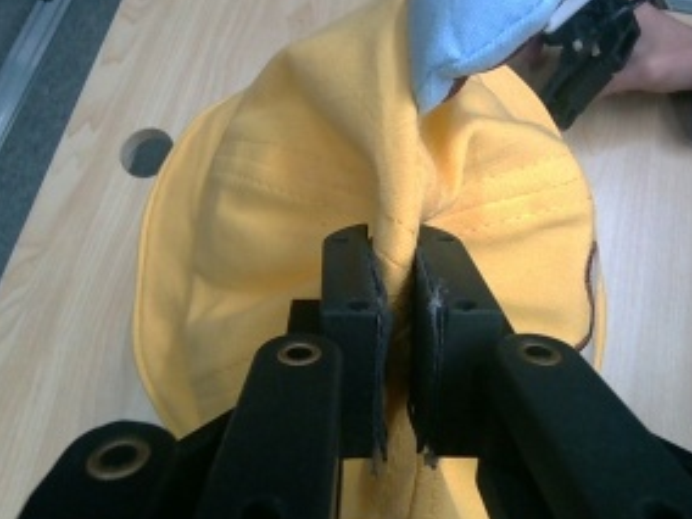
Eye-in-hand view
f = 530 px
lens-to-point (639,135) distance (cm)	46.8
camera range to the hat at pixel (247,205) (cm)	15.7
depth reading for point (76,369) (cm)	42.7
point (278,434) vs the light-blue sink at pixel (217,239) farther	not visible
